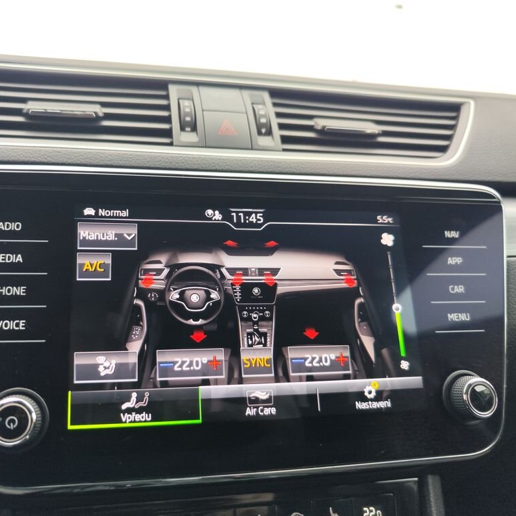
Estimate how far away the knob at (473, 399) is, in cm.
23.0
